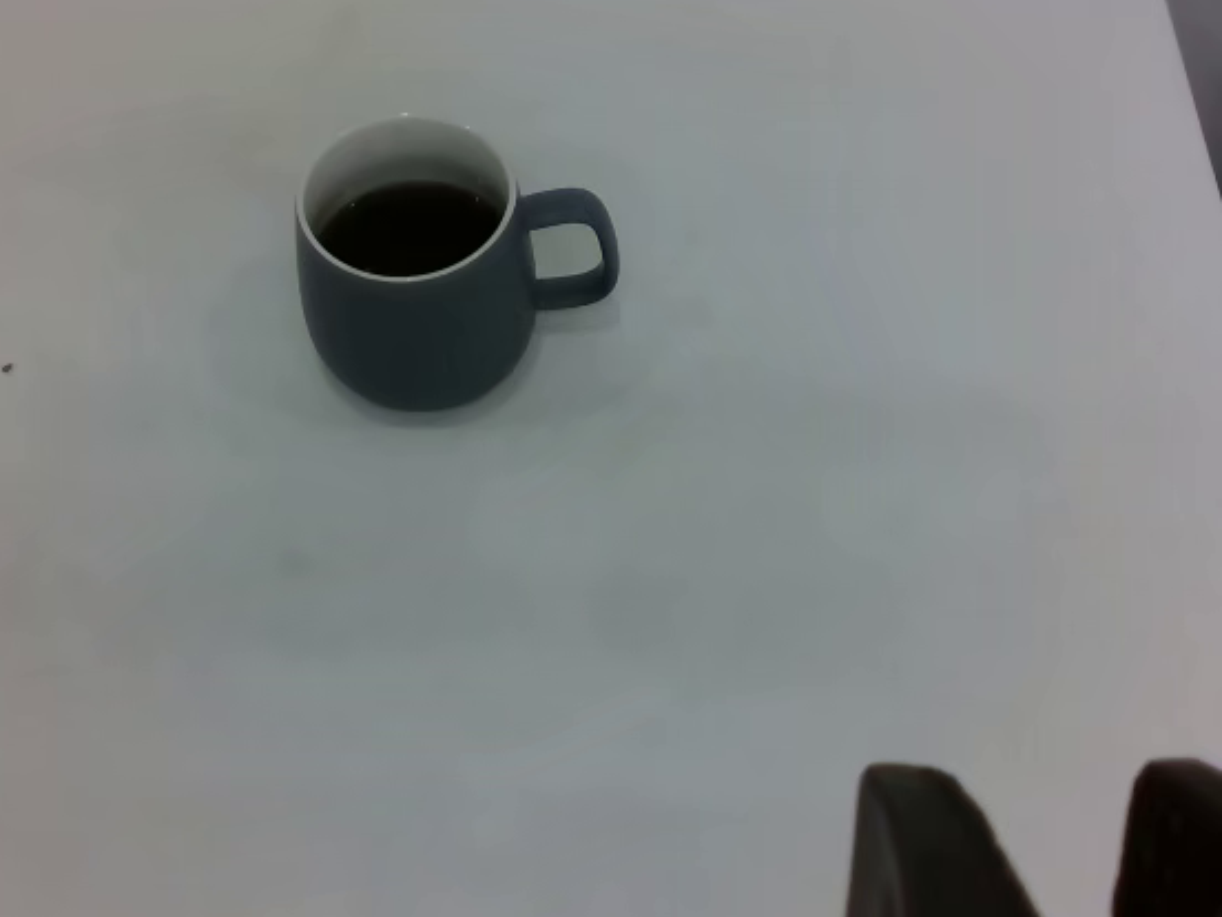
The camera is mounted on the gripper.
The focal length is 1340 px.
Is a small rightward camera yaw a good way to centre the coffee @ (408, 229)?
no
Suppose the robot wants the coffee to leave its view as fast as possible. Should it rotate the camera right or left?
right
